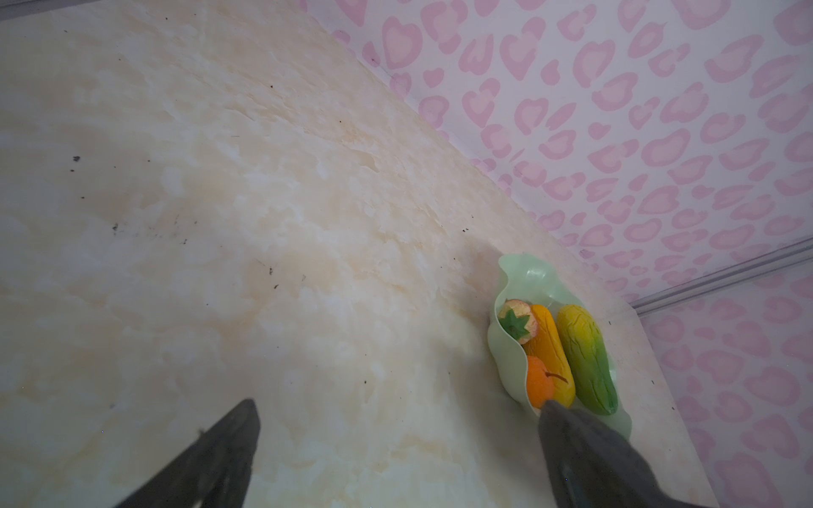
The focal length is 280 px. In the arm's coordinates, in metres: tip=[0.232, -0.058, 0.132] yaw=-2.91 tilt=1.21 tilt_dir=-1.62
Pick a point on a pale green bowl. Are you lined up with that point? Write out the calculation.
Pale green bowl: pixel (529, 279)
Where the gripper would land if it went straight down: (273, 450)
Error right in the image ~ 0.283 m
Error up in the image ~ 0.193 m
Image right, in the arm's axes = (cos(yaw), sin(yaw)) = (cos(-2.91), sin(-2.91)) = (-0.973, -0.230)
Image up, in the arm's axes = (-sin(yaw), cos(yaw)) = (0.230, -0.973)
Move = error right * image right + error up * image up = 0.283 * (-0.973, -0.230) + 0.193 * (0.230, -0.973) = (-0.231, -0.253) m
New position = tip + move = (0.232, -0.058) + (-0.231, -0.253) = (0.001, -0.311) m
Length of the move = sqrt((-0.231)**2 + (-0.253)**2) = 0.343 m
Lined up (within 0.02 m)? 0.343 >= 0.02, so no
